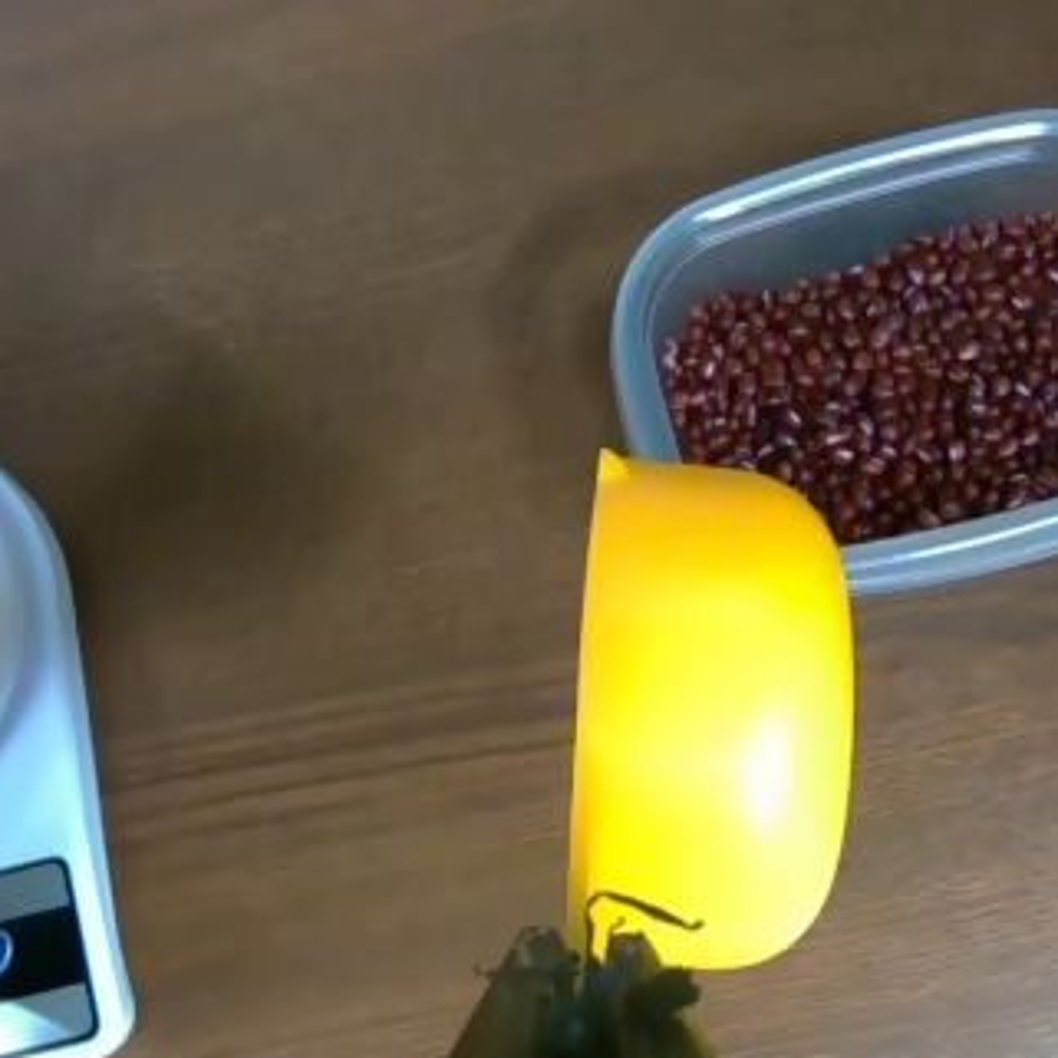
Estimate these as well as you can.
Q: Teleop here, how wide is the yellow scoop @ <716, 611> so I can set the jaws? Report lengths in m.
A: 0.027 m
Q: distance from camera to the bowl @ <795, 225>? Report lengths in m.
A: 0.306 m
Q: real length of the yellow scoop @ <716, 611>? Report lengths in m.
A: 0.050 m
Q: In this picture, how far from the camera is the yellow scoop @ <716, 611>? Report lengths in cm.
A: 10.2 cm
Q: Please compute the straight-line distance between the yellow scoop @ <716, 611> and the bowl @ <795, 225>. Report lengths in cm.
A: 23.5 cm
